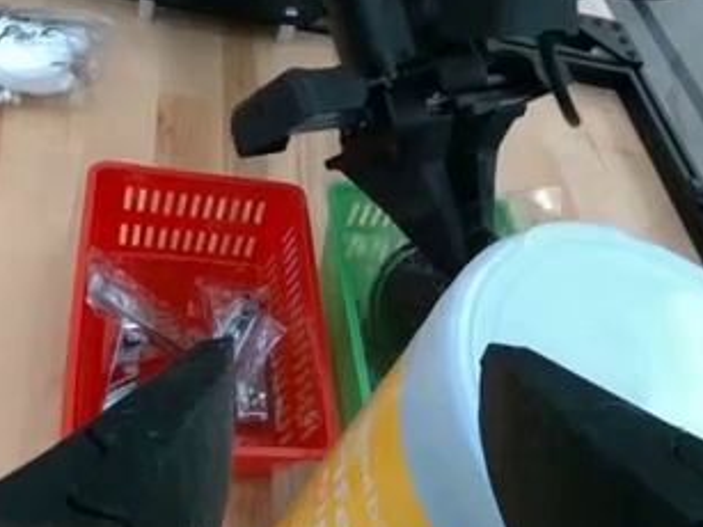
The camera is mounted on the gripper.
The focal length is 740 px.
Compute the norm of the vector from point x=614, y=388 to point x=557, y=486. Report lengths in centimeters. 9.7cm
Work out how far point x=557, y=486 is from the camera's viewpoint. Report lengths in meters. 0.084m
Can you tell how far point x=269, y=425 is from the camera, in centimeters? 36.2cm
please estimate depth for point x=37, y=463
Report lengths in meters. 0.066m
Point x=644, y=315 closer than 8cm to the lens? no
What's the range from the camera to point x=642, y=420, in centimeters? 8.2cm
